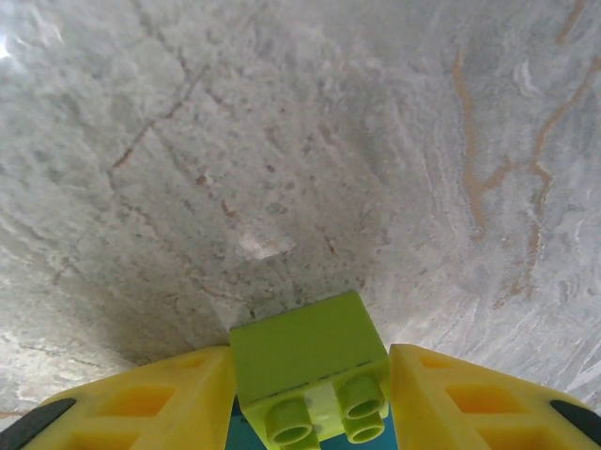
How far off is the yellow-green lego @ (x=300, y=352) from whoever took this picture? 79 mm
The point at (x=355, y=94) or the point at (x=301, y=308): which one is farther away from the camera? the point at (x=301, y=308)
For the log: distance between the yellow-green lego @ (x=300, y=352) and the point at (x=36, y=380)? 57 mm
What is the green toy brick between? the two yellow gripper fingers
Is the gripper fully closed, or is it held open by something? It is held partly open, with its fingers closed around a green toy brick.
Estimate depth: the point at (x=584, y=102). 70 mm
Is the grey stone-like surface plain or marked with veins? marked with veins
